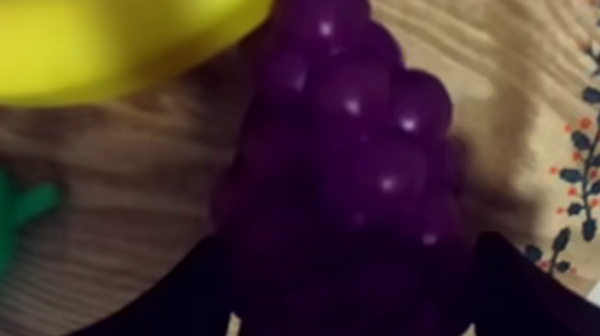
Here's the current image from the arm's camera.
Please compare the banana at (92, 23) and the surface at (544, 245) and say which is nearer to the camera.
the banana at (92, 23)

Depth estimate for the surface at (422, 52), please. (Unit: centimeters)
13.3 centimeters

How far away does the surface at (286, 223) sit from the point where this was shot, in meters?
0.099 meters

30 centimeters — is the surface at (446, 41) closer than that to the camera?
yes

